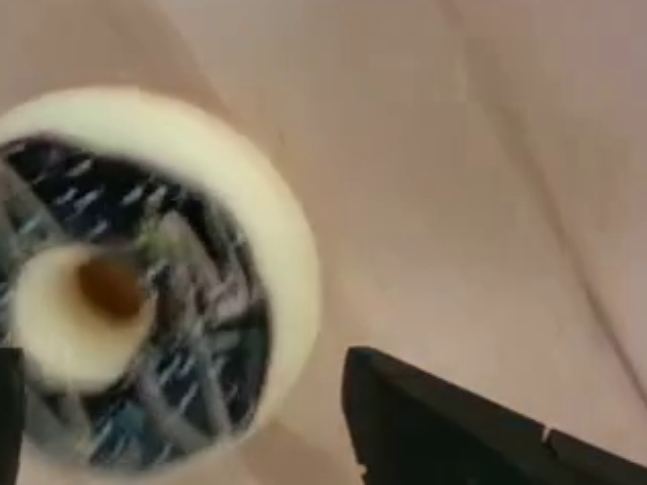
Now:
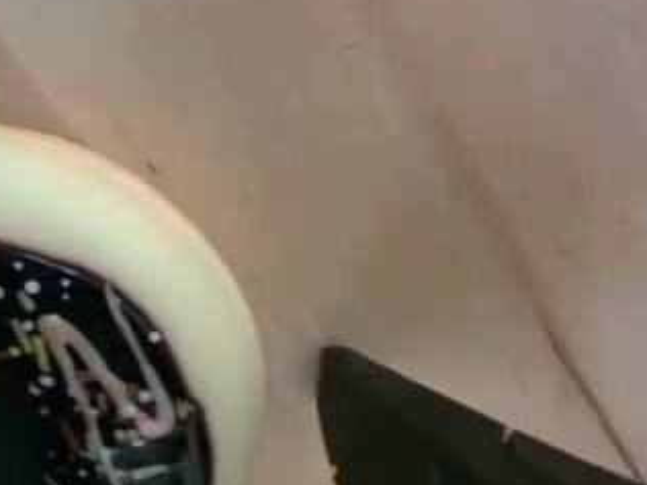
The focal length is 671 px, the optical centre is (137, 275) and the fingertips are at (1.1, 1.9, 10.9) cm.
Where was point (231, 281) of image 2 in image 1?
[302, 216]
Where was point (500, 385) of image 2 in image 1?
[542, 328]
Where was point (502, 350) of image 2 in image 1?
[541, 299]
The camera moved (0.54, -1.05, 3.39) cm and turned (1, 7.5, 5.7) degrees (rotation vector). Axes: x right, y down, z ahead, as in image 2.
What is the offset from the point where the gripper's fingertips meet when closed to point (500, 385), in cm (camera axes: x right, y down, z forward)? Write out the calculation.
Match in image 1: (542, 328)
Lens distortion: small
Corrected for the turn = (542, 328) rotated by (-1, -7.5, -5.7) degrees = (434, 302)
Parallax in y = 302 − 385 = -83 px
Pixels from centre = 302 − 275 = 27 px
Depth = (focal length × move down − pixels from centre × move ahead) / parallax = (671 × (-1.05) − 27 × 3.39) / (-83) = (-704.55 − 91.53) / (-83) = -796.08 / (-83) = 9.6 cm
Right of the camera = (x − centre x) × depth / focal length = (500 − 137) × 9.6 / 671 = 5.2 cm
Down from the camera = (y − centre y) × depth / focal length = (385 − 275) × 9.6 / 671 = 1.6 cm
From the fingertips = (right, down, depth) − fingertips = (5.2, 1.6, 9.6) − (1.1, 1.9, 10.9) = (4.1, -0.3, -1.3) cm
If I closed now, would that point be between the fingertips? maybe
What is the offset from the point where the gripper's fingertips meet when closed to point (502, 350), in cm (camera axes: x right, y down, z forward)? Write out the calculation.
Match in image 1: (541, 299)
Lens distortion: small
Corrected for the turn = (541, 299) rotated by (-1, -7.5, -5.7) degrees = (431, 275)
Parallax in y = 275 − 350 = -75 px
Pixels from centre = 275 − 275 = 0 px
Depth = (focal length × move down − pixels from centre × move ahead) / parallax = (671 × (-1.05) − 0 × 3.39) / (-75) = (-704.55 − 0) / (-75) = -704.55 / (-75) = 9.4 cm
Right of the camera = (x − centre x) × depth / focal length = (502 − 137) × 9.4 / 671 = 5.1 cm
Down from the camera = (y − centre y) × depth / focal length = (350 − 275) × 9.4 / 671 = 1.1 cm
From the fingertips = (right, down, depth) − fingertips = (5.1, 1.1, 9.4) − (1.1, 1.9, 10.9) = (4.0, -0.8, -1.5) cm
If I closed now, would that point be between the fingertips? maybe
